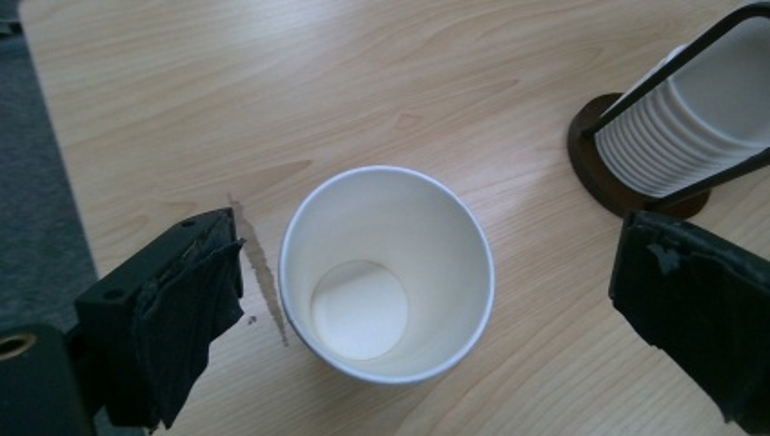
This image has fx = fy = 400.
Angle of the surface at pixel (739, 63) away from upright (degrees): 0
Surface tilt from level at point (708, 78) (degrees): 87
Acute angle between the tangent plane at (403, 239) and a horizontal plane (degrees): 86
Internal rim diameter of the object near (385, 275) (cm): 7.0
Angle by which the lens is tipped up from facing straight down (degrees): 25
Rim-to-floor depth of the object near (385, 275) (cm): 8.8
